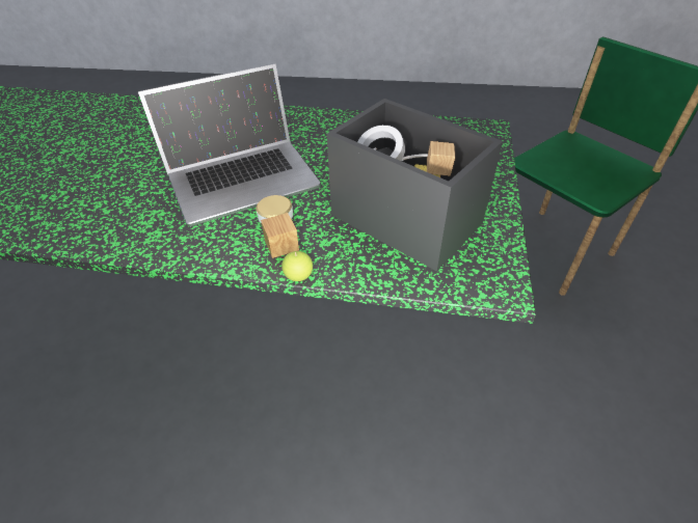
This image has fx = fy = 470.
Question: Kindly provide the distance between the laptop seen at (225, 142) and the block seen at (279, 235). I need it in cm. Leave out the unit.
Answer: 42.8

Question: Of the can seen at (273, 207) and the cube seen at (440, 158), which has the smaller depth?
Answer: cube

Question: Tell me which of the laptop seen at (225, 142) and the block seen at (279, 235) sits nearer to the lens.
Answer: block

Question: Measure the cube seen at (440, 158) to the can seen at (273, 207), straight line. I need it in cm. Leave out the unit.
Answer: 40.3

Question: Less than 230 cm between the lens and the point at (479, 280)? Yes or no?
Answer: Yes

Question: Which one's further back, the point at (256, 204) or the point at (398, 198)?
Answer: point at (256, 204)

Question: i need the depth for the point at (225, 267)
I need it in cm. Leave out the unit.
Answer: 101.1

